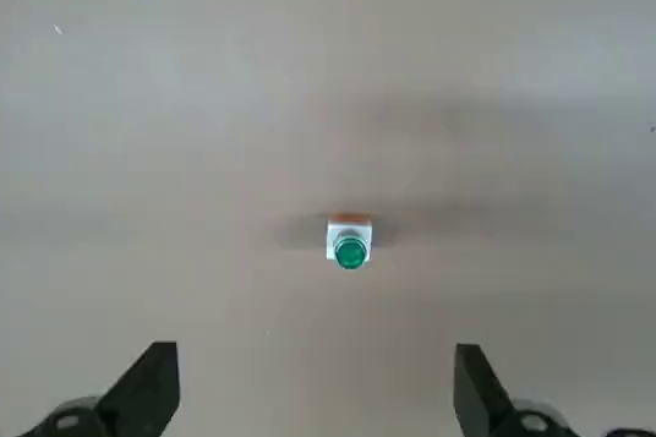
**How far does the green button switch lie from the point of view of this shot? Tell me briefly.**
Maybe 37.8 centimeters.

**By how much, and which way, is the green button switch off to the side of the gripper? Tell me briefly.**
Estimate: 0.8 centimeters right.

